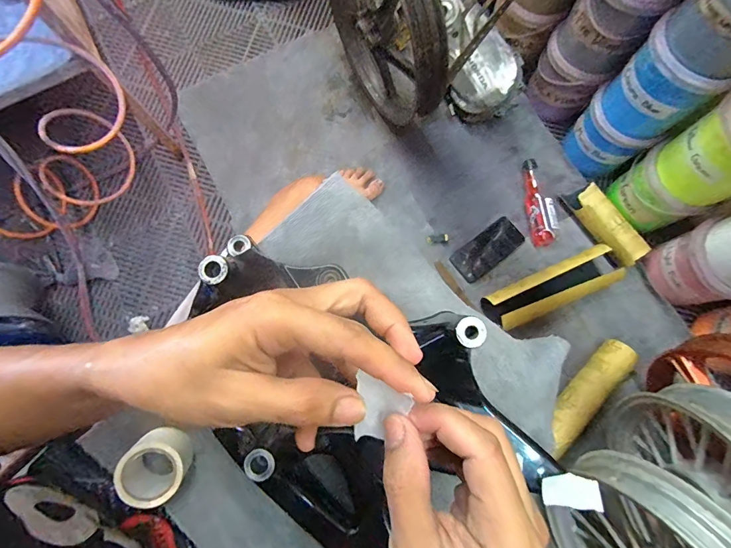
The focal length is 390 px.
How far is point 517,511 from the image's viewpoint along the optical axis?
16.8cm

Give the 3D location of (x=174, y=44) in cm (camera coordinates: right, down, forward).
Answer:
(-48.9, -58.5, 100.8)

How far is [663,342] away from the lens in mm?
859

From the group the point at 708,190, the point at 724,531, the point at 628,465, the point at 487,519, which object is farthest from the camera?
the point at 708,190

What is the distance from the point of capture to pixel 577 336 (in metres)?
0.84

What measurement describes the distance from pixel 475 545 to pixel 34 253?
3.434 feet

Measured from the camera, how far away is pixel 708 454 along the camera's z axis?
59.8cm

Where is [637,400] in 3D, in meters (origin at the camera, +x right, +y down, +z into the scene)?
(0.465, 0.216, 0.676)

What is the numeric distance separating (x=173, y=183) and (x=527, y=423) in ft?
2.99

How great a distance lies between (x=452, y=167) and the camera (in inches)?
36.46

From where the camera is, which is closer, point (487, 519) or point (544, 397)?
point (487, 519)

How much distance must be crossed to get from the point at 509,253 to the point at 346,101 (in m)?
0.54

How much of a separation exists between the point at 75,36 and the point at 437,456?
0.76 meters

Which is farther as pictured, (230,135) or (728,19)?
(230,135)

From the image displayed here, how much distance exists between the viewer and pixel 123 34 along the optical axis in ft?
3.25

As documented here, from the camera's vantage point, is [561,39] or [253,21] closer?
[561,39]

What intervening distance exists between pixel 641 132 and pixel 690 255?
25.1 cm

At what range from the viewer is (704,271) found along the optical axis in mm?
728

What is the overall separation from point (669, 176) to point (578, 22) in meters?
0.33

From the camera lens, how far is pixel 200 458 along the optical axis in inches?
15.01

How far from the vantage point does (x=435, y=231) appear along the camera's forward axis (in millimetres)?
894

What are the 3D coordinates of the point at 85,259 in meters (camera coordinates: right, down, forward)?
(-0.623, -0.033, 0.878)

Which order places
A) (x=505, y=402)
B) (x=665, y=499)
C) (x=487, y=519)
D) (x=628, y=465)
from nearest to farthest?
(x=487, y=519), (x=505, y=402), (x=665, y=499), (x=628, y=465)
